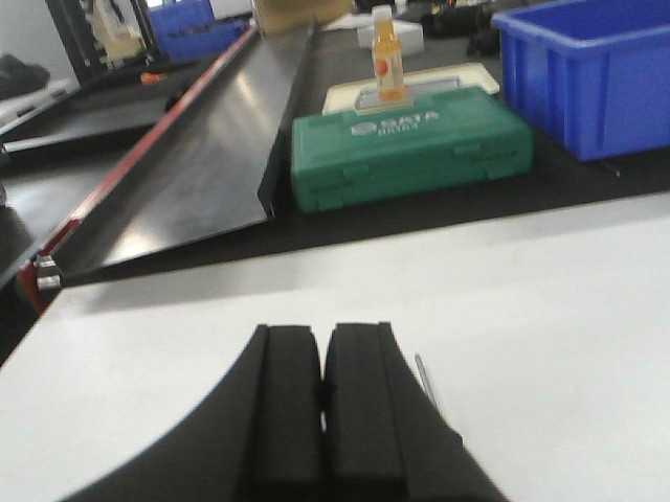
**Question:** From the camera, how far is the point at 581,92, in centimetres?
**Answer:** 70.1

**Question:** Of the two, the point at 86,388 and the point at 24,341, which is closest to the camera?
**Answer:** point at 86,388

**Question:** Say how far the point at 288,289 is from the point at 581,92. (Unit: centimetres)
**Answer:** 47.4

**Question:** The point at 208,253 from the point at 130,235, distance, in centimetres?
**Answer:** 12.0

